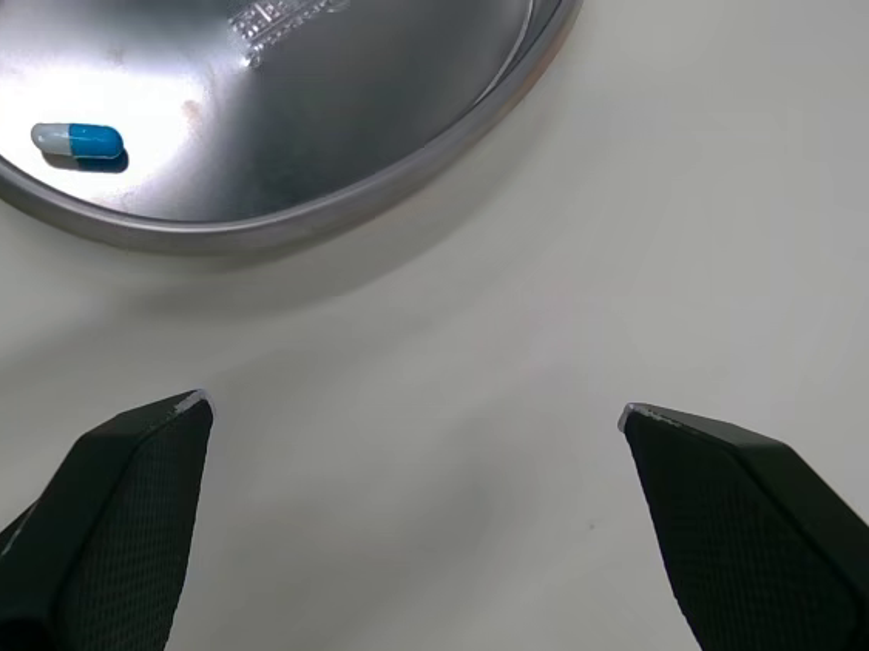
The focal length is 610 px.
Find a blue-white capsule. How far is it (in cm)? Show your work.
Position in the image: (64, 139)
Edge pixels: (33, 141), (122, 141)
Size in the image = 122 − 33 = 89 px
Actual size ≈ 2.0 cm
Depth = focal length × actual size / size in the image = 610 × 2.0 / 89 = 13.7 cm
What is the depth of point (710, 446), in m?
0.08
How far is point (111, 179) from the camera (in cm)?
14.5
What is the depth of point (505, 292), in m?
0.16
